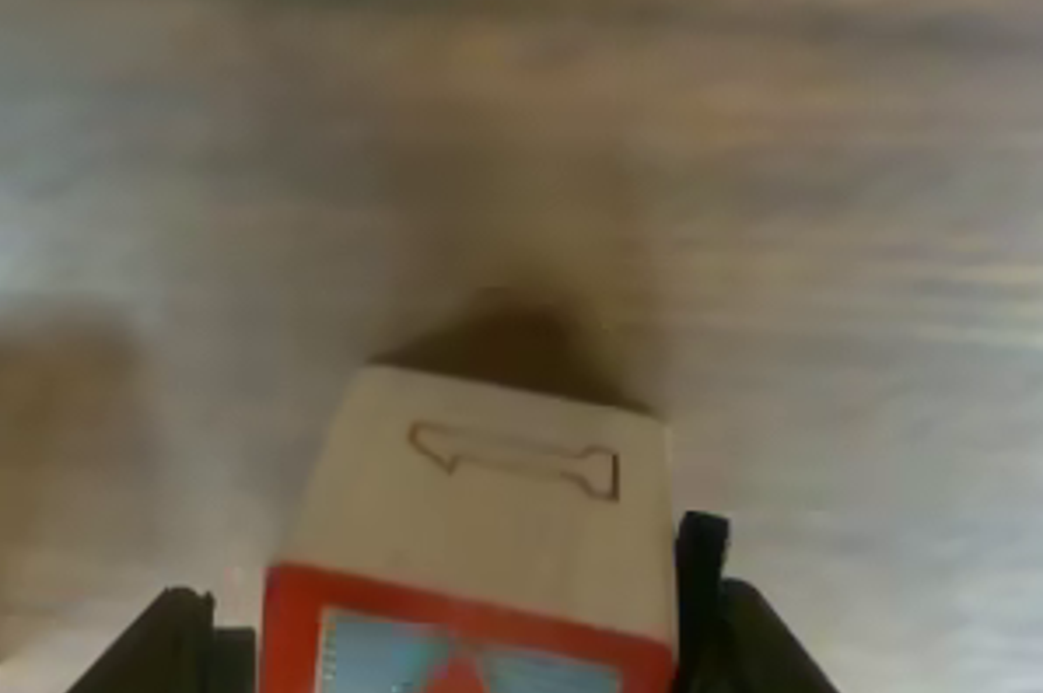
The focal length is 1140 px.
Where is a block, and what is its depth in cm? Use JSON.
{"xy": [474, 600], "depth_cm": 8.1}
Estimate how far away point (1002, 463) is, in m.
0.101
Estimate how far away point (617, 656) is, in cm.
7.9
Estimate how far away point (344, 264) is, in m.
0.106
